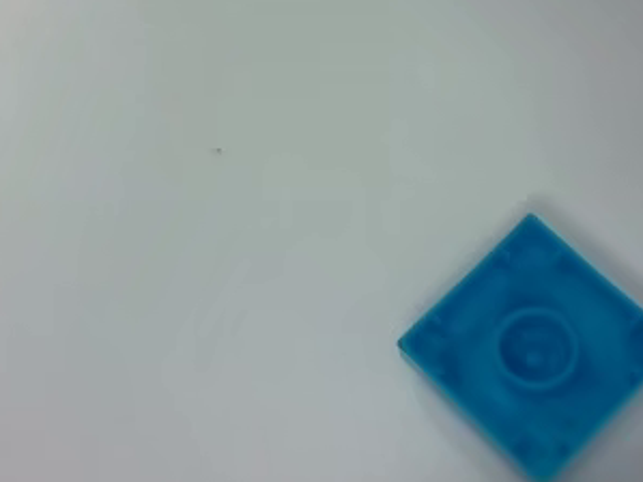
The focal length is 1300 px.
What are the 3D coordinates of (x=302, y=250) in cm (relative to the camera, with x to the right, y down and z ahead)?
(-0.3, 0.2, 23.1)

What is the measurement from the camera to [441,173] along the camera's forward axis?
0.233m

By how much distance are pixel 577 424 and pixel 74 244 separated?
0.094m

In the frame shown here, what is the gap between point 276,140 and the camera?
23.9cm

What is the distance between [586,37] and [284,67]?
5.5 centimetres

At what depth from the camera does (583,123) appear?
0.232m

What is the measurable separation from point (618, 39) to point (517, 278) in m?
0.053

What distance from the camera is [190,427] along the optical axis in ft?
0.732

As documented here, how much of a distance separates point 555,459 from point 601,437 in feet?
0.042

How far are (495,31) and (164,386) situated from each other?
0.290 ft

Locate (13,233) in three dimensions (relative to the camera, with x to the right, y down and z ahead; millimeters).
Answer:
(-57, -1, 239)

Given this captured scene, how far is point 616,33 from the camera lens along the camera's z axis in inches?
9.34

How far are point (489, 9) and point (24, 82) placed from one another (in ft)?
0.295

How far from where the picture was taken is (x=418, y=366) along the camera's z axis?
0.708ft

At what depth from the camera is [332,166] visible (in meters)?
0.236

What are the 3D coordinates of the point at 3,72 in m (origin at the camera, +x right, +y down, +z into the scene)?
(-0.062, -0.033, 0.251)

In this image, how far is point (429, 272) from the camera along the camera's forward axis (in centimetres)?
22.7

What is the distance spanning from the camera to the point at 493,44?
240 millimetres
